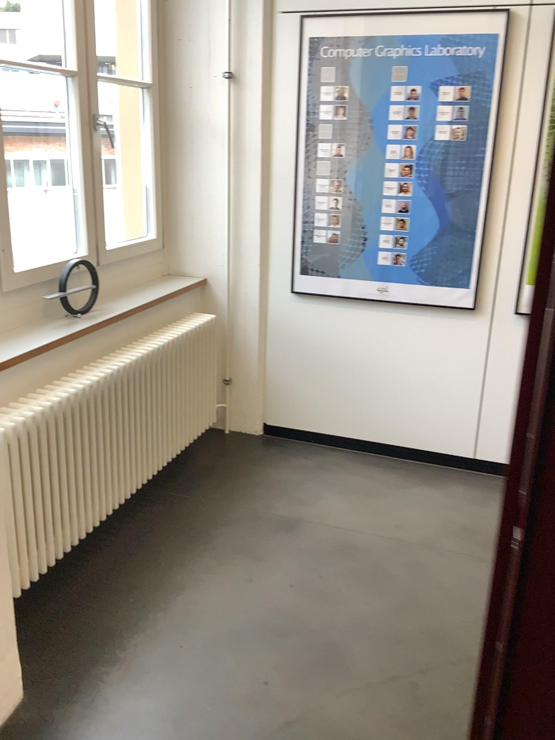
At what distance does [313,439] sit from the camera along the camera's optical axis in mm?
3788

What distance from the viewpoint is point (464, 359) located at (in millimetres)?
3381

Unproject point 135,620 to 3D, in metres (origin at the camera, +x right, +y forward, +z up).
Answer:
(-0.49, 2.38, -0.86)

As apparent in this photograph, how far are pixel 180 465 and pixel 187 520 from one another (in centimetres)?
49

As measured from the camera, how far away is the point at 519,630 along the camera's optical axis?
73cm

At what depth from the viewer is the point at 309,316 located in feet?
11.7

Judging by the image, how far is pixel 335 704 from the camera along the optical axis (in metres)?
2.07

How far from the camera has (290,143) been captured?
3324 mm

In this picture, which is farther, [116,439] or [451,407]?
[451,407]

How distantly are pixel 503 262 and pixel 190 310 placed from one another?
1.51 meters

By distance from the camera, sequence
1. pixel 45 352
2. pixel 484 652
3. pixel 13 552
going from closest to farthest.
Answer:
pixel 484 652, pixel 13 552, pixel 45 352

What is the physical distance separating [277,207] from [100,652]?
2186mm

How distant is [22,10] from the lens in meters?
3.63

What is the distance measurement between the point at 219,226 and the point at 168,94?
70cm

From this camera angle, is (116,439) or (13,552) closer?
(13,552)

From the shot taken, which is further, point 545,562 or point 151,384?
point 151,384

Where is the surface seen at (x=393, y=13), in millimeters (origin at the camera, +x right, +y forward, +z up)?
(514, 3000, 1571)

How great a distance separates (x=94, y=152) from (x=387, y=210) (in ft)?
4.48

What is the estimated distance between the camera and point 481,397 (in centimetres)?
342

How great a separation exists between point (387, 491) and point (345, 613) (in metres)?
0.97

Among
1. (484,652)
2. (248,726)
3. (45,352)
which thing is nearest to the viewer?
(484,652)

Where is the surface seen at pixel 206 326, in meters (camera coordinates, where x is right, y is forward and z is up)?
(-0.36, 3.46, 0.22)

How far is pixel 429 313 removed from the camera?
3.37 meters
